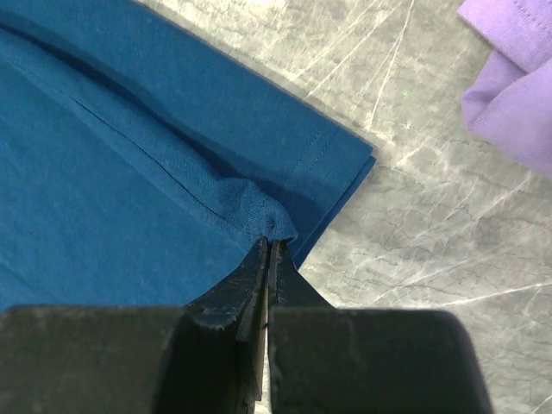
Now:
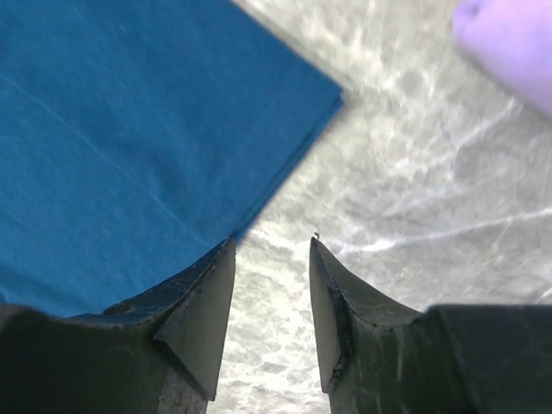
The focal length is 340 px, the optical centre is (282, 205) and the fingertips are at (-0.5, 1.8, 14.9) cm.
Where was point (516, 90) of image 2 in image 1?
[532, 169]
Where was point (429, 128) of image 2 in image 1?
[447, 201]
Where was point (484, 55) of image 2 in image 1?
[497, 143]
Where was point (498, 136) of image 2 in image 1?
[518, 207]
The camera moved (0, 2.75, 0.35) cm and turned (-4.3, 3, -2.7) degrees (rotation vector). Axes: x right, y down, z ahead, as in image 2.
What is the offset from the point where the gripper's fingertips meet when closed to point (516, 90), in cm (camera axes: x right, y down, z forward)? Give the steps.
In image 1: (532, 169)
Lens distortion: small
Without the rotation = (532, 169) rotated by (4.3, -3, 2.7) degrees = (510, 156)
Parallax in y = 156 - 90 = 66 px
Pixels from centre = 156 - 205 = -49 px
Depth = (focal length * move down - pixels from centre * move ahead) / parallax = (340 * 2.75 - (-49) * 0.35) / 66 = (935 - (-17.15)) / 66 = 952.15 / 66 = 14.4 cm
Right of the camera = (x - centre x) * depth / focal length = (516 - 282) * 14.4 / 340 = 9.9 cm
Down from the camera = (y - centre y) * depth / focal length = (90 - 205) * 14.4 / 340 = -4.9 cm
Offset = (right, down, depth) - fingertips = (9.9, -4.9, 14.4) - (-0.5, 1.8, 14.9) = (10.4, -6.7, -0.5) cm
Between the fingers? no
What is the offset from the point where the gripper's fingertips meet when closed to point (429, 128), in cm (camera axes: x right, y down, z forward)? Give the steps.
In image 1: (447, 201)
Lens distortion: small
Without the rotation = (447, 201) rotated by (4.3, -3, 2.7) degrees = (427, 183)
Parallax in y = 183 - 128 = 55 px
Pixels from centre = 183 - 205 = -22 px
Depth = (focal length * move down - pixels from centre * move ahead) / parallax = (340 * 2.75 - (-22) * 0.35) / 55 = (935 - (-7.7)) / 55 = 942.7 / 55 = 17.1 cm
Right of the camera = (x - centre x) * depth / focal length = (429 - 282) * 17.1 / 340 = 7.4 cm
Down from the camera = (y - centre y) * depth / focal length = (128 - 205) * 17.1 / 340 = -3.9 cm
Offset = (right, down, depth) - fingertips = (7.4, -3.9, 17.1) - (-0.5, 1.8, 14.9) = (7.9, -5.7, 2.2) cm
Between the fingers? no
